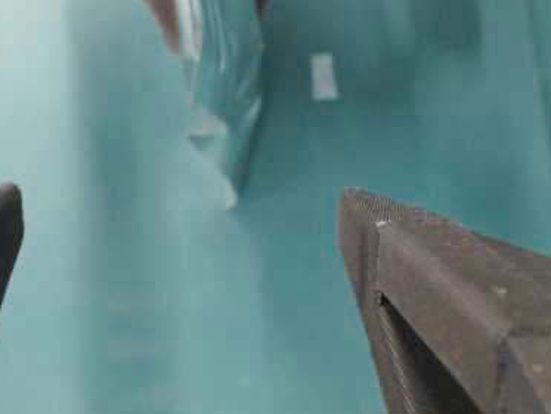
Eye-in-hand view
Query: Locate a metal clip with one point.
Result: The camera can't see the metal clip from here.
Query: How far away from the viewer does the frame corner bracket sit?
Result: I don't see the frame corner bracket anywhere in the frame.
Query: What's the range from the camera to point (443, 77)?
Result: roughly 15.2 in
Query: Give a pixel on a small white scrap, and its distance along the optical axis in inches.
Result: (325, 77), 15.1 in
